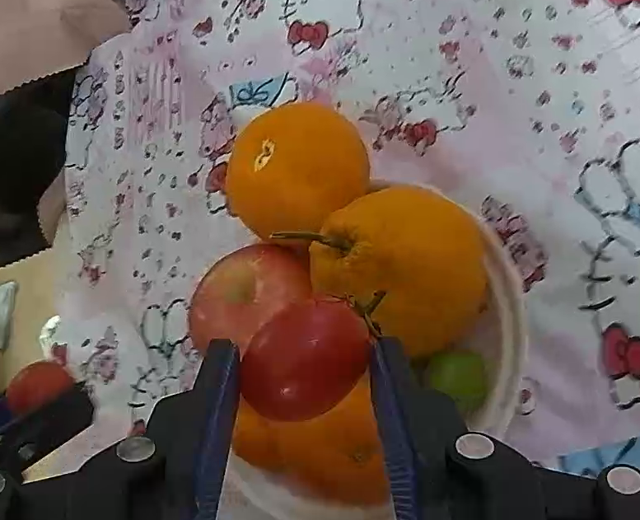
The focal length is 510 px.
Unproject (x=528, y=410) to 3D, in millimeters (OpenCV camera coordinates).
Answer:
(101, 74, 224)

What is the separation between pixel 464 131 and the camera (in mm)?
289

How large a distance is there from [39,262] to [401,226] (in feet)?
5.576

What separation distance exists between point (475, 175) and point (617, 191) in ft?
0.266

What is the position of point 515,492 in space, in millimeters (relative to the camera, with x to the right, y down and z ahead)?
(29, 34, 65)

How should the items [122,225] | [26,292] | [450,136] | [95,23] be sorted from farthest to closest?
[26,292]
[95,23]
[122,225]
[450,136]

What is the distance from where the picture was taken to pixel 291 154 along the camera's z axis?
24.6 cm

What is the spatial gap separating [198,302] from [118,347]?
162mm

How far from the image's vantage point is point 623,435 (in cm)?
19.5

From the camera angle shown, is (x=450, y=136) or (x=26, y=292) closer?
(x=450, y=136)

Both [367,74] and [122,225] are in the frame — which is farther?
[122,225]

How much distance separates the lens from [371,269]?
199mm

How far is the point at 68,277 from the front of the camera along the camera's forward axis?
1.576 ft

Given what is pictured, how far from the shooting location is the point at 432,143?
11.66 inches

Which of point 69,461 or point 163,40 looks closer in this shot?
point 69,461

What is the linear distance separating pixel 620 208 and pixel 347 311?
0.589ft

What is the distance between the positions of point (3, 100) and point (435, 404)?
53.7 cm

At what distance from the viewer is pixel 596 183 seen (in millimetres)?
237

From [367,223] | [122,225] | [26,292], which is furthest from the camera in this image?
[26,292]

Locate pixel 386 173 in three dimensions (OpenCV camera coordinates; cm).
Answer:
(4.1, -5.3, 31.1)

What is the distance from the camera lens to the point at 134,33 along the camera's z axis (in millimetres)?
537

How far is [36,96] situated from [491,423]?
0.541 m

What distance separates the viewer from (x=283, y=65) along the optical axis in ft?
1.339
